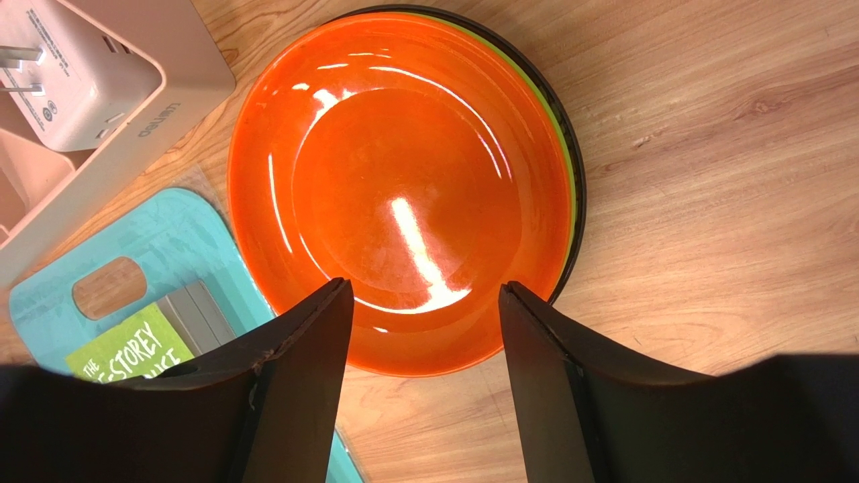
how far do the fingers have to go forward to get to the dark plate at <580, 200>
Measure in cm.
Approximately 3.6 cm
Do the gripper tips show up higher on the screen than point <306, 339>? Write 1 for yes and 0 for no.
1
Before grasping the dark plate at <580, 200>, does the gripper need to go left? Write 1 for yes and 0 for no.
0
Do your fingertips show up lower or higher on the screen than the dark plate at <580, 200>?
Lower
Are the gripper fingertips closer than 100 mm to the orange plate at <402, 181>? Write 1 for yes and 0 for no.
1
